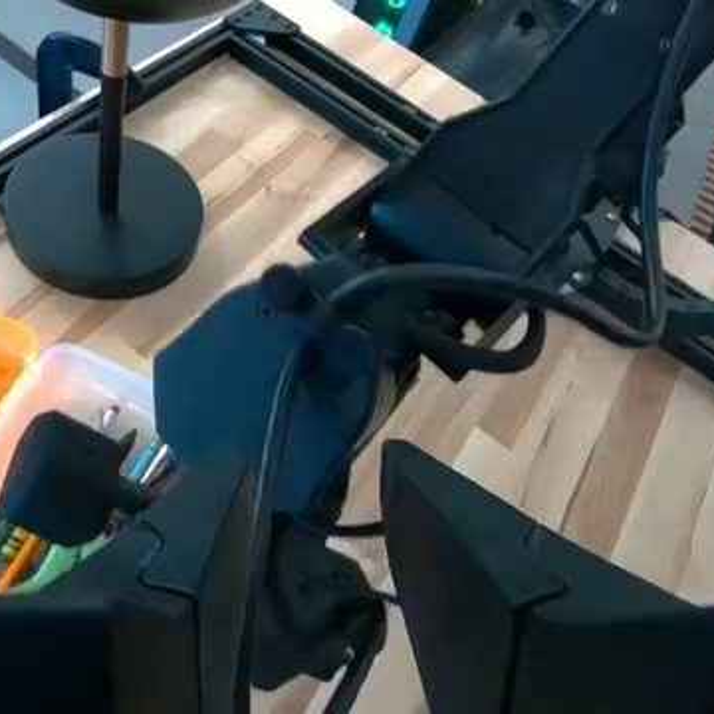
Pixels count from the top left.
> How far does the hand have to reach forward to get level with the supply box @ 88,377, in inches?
12.8 in
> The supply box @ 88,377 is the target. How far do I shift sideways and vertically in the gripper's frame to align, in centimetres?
left: 13.7 cm and down: 11.0 cm
